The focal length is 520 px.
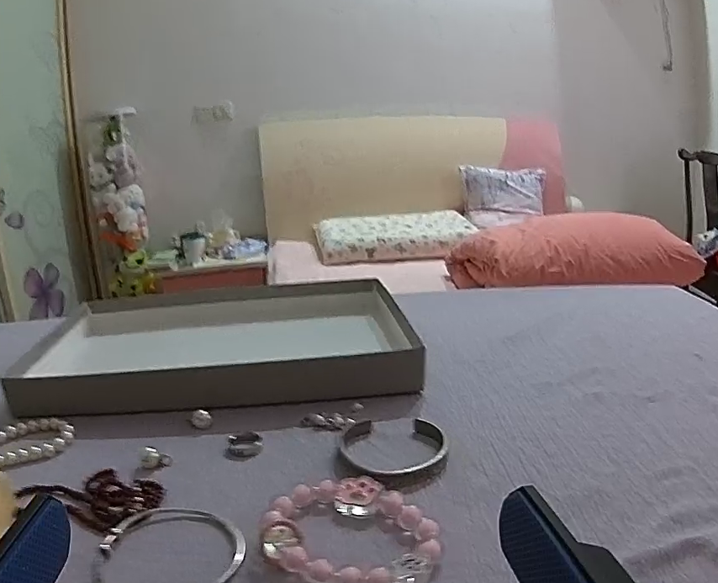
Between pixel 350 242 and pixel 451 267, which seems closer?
pixel 451 267

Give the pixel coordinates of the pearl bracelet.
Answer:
[27, 440]

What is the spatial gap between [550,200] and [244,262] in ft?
5.033

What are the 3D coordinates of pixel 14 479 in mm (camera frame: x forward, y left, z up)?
(260, 217, -117)

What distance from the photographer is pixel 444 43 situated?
7.691 ft

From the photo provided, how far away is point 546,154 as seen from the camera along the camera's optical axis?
2.468 metres

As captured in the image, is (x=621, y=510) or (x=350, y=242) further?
(x=350, y=242)

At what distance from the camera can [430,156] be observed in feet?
7.900

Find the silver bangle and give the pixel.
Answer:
(170,562)

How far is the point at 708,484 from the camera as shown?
24.1 centimetres

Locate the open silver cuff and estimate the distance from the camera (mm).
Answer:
[394,448], 305 mm

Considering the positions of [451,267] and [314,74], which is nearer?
[451,267]

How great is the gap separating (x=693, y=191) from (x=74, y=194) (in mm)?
3150

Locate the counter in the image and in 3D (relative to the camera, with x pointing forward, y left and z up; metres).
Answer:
[624, 406], at (0.339, -0.197, -0.078)

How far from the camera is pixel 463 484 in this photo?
0.878ft

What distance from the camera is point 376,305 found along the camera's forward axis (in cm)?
55.1

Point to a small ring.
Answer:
(245, 444)

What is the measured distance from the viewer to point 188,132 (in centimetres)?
228.6

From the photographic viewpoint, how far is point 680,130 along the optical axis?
260.9 centimetres

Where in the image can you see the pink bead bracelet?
[351,541]

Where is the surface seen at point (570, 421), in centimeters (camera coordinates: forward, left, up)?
(32.5, -14.6, -8.4)

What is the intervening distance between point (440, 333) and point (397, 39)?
7.284 feet

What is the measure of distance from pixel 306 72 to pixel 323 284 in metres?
2.030
